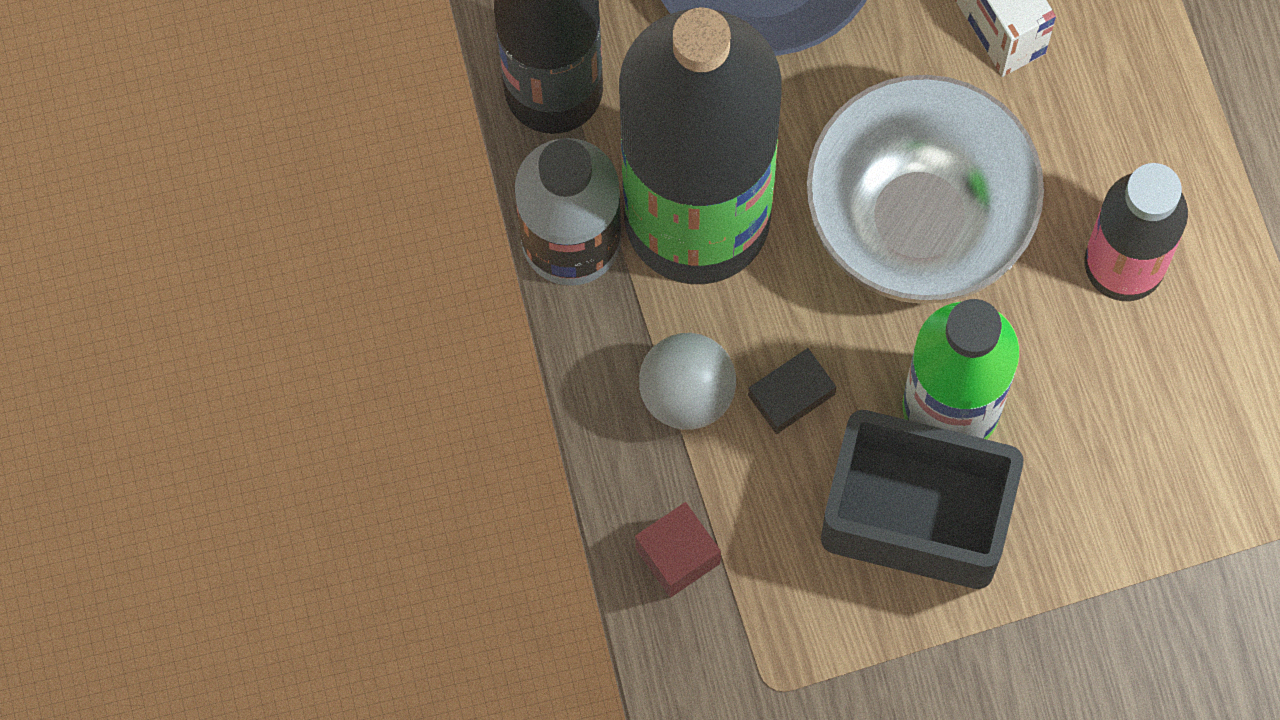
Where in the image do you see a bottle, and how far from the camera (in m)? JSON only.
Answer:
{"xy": [962, 369], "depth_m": 2.104}

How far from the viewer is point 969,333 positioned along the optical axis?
2080 millimetres

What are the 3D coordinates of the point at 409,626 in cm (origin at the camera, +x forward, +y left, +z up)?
(310.2, 18.7, -21.7)

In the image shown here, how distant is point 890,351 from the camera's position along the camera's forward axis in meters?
2.259

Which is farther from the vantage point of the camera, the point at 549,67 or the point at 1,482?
the point at 1,482

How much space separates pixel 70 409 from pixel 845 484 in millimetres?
1119

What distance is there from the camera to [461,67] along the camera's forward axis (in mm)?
3228

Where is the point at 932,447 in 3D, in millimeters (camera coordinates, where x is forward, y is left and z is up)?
(2199, -169, -50)

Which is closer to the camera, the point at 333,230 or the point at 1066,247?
the point at 1066,247

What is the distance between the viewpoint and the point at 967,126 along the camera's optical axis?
7.442ft

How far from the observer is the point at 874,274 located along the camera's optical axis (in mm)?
2253

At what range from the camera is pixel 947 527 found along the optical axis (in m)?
2.227

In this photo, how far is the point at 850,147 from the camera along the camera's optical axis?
2.267 meters

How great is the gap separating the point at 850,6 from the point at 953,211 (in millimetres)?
139

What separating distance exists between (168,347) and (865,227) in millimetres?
1038

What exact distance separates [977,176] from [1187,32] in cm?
16.1

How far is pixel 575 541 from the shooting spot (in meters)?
3.119
